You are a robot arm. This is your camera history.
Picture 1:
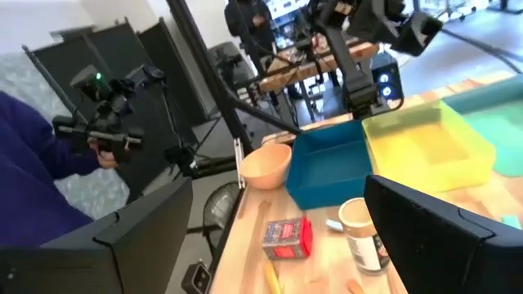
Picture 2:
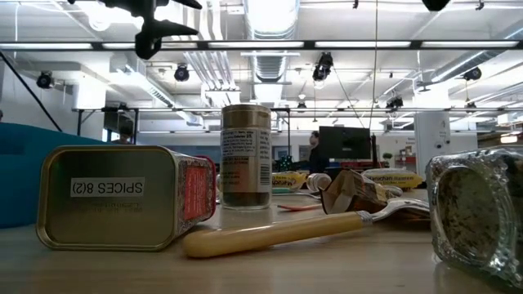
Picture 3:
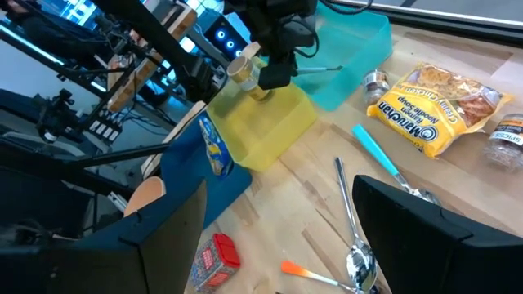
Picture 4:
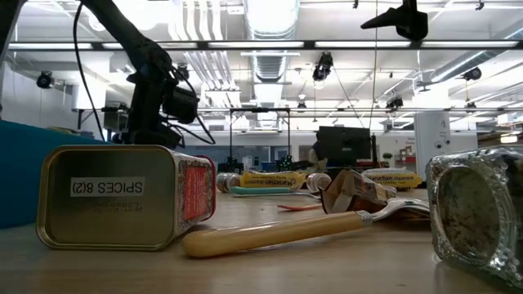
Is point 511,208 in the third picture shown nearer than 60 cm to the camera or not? Yes
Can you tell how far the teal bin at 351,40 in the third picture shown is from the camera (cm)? 57.0 cm
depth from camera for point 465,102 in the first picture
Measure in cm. 65.4 cm
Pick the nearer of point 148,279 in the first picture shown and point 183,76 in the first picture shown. Point 148,279 in the first picture shown
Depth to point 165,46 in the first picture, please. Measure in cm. 374.1 cm
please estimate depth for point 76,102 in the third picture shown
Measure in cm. 181.5 cm
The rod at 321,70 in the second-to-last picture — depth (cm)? 58.5 cm
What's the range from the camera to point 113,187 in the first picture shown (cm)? 262.1 cm
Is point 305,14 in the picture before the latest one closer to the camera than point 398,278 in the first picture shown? No
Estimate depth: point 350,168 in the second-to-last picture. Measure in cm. 43.0 cm
